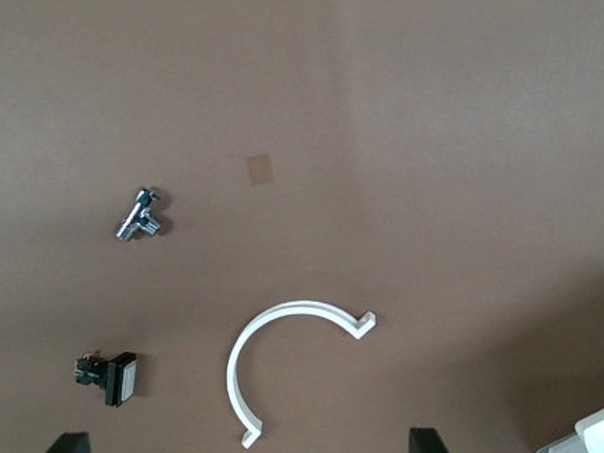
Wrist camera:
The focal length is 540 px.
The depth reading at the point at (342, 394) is five hundred eighty-four millimetres.
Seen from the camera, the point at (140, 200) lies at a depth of five hundred forty-four millimetres.
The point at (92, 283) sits five hundred seventy-one millimetres from the camera.
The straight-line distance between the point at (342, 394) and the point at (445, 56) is three hundred sixty-eight millimetres.
